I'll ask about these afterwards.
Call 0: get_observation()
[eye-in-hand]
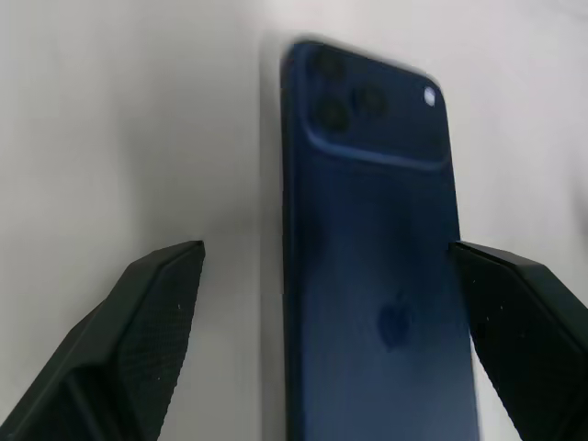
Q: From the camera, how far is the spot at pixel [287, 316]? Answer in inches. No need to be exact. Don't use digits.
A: Four inches.
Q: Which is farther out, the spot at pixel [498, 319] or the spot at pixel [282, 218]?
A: The spot at pixel [282, 218].
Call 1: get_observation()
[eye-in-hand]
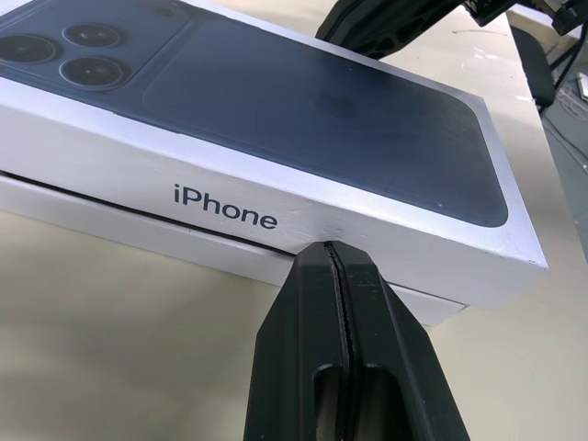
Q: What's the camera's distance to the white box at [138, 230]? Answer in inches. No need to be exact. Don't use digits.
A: Four inches.
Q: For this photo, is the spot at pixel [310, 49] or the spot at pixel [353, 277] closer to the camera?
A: The spot at pixel [353, 277].
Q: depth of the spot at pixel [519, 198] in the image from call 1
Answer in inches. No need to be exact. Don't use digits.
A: Four inches.
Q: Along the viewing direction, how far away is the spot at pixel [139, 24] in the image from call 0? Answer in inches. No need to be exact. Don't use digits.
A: Four inches.
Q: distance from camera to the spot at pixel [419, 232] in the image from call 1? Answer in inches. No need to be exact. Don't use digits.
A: Four inches.
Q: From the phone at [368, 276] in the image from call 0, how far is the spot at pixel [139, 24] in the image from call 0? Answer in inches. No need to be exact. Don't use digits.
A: Four inches.
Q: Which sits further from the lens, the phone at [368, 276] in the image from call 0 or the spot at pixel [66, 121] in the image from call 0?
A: The phone at [368, 276] in the image from call 0.
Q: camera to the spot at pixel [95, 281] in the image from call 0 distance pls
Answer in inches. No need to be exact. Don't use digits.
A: Four inches.
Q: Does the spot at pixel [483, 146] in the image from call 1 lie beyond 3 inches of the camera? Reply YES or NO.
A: YES.
